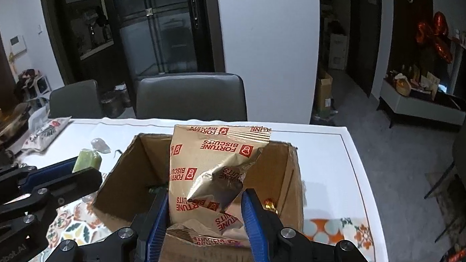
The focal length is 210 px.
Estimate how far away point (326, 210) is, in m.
0.316
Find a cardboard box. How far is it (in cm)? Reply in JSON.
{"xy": [324, 80], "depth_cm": 113.4}
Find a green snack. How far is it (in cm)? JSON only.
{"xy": [89, 157], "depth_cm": 13.8}
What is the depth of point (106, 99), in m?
2.137
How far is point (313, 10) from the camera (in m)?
0.882
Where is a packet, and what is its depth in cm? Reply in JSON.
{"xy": [211, 159], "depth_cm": 10.2}
